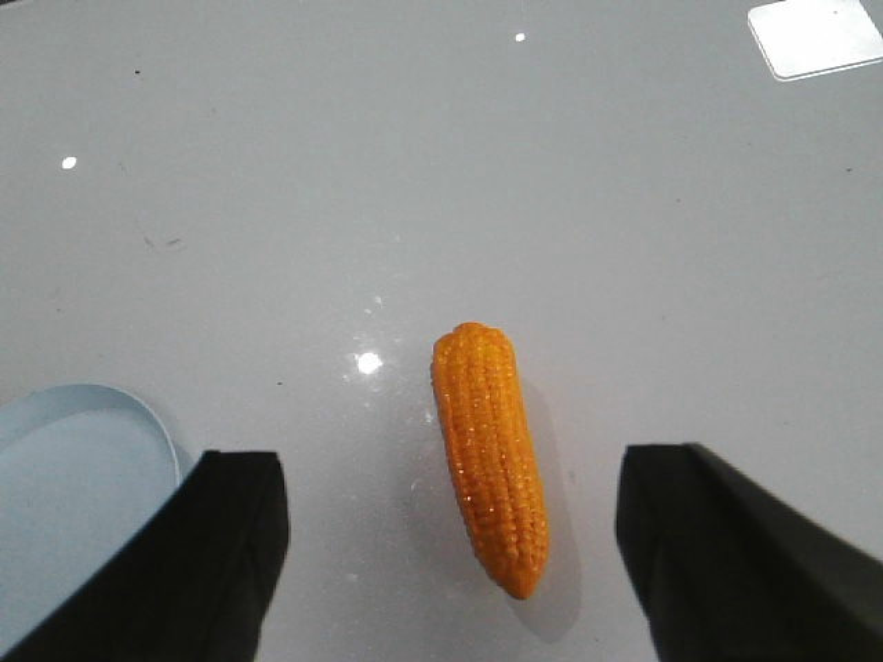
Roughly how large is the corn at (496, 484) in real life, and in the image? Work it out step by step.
True size ≈ 13.6 cm
Edge pixels: (463, 325), (520, 597)
Size in the image = √((520 - 463)² + (597 - 325)²) = 278 px
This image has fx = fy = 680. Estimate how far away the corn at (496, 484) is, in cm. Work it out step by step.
Depth = focal length × true size / size in the image = 680 × 13.6 / 278 = 33.3 cm
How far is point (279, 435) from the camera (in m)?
0.398
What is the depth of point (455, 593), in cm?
33.4
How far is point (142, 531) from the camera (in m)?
0.088
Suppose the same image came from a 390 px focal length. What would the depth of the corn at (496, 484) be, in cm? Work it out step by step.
Depth = focal length × true size / size in the image = 390 × 13.6 / 278 = 19.1 cm
